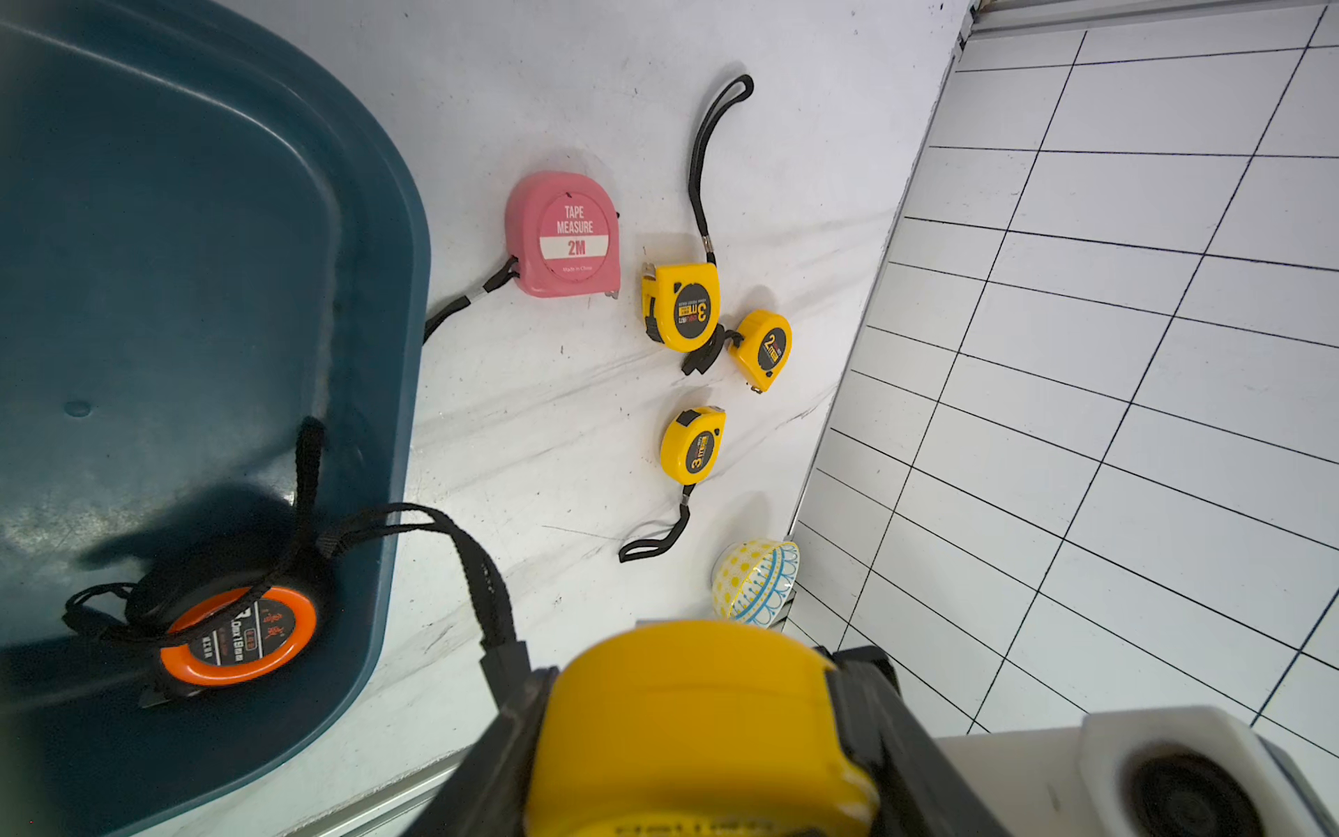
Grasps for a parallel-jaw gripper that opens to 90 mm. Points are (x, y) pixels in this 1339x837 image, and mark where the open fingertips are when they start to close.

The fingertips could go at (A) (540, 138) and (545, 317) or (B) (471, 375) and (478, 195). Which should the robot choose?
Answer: A

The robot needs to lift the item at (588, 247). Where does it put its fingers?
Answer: [[549, 312], [557, 146]]

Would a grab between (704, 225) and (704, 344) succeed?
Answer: No

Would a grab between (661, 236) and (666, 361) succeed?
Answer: Yes

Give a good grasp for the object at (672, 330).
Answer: [[670, 356], [673, 239]]

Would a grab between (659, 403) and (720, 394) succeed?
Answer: No

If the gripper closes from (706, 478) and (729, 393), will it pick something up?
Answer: No

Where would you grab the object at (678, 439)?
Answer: [[657, 488], [681, 393]]

